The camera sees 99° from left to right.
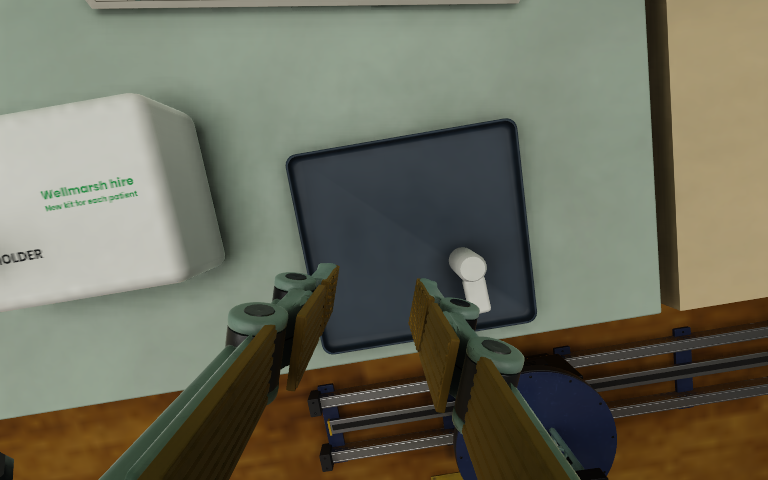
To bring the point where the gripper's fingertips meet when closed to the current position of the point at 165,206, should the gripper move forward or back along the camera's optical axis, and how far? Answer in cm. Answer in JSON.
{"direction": "forward", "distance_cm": 7.6}

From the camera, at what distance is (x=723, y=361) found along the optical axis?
121.6 cm

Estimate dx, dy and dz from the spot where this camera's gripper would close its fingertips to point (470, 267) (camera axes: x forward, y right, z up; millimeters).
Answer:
(123, 90, 13)

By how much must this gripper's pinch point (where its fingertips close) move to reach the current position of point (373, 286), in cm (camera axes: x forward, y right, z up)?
(16.9, -0.6, -1.2)

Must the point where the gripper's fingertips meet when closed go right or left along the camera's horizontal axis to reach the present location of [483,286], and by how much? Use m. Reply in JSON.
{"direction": "right", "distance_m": 0.104}

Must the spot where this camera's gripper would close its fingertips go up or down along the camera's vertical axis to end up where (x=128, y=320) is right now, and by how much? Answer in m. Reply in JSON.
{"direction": "down", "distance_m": 0.051}

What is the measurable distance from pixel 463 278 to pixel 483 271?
2.0 cm

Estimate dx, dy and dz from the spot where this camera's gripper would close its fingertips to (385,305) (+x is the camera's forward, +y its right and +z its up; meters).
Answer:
(0.172, 0.008, -0.033)

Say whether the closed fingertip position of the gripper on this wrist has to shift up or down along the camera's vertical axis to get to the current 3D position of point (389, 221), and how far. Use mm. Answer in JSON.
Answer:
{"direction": "up", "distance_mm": 60}

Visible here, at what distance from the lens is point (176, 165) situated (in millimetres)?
291

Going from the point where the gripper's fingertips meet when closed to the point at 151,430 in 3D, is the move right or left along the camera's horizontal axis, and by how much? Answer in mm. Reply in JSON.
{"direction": "left", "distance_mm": 45}

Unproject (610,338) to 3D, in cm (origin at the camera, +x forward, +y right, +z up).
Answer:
(122.8, 84.5, -36.8)

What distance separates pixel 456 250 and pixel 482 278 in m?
0.04

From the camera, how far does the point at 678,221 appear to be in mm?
362

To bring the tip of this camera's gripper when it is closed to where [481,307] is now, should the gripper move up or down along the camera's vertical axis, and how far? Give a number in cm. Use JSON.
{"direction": "down", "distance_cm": 2.7}

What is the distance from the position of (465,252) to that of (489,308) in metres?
0.06

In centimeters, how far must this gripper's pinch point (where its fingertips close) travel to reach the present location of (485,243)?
20.4

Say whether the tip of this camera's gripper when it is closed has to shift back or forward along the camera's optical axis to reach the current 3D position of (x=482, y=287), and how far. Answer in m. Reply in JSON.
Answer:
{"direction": "forward", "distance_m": 0.127}

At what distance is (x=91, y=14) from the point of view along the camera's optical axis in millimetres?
329

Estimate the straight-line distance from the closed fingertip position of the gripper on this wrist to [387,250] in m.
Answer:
0.17
